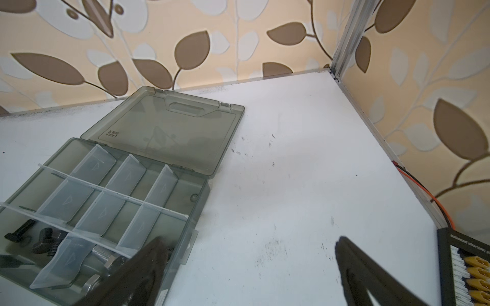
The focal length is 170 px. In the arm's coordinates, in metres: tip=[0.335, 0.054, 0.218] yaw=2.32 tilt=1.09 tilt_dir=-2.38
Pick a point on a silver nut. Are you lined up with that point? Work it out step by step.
Silver nut: pixel (89, 285)
Spot straight below the gripper: (251, 268)
Offset right in the image ≈ -0.221 m
Offset up in the image ≈ -0.017 m
Image right, in the arm's axes = (cos(yaw), sin(yaw)) = (cos(2.32), sin(2.32)) = (-0.681, 0.732)
Image up, in the arm's axes = (-sin(yaw), cos(yaw)) = (-0.732, -0.681)
Move = offset right · image right + offset up · image up = -0.221 · (-0.681, 0.732) + (-0.017) · (-0.732, -0.681) = (0.163, -0.150) m
Goal = tip + move = (0.335, 0.054) + (0.163, -0.150) = (0.498, -0.096) m
Length of the move = √(0.163² + (-0.150)²) = 0.222 m
Lined up (within 0.02 m)? 0.222 ≥ 0.02, so no
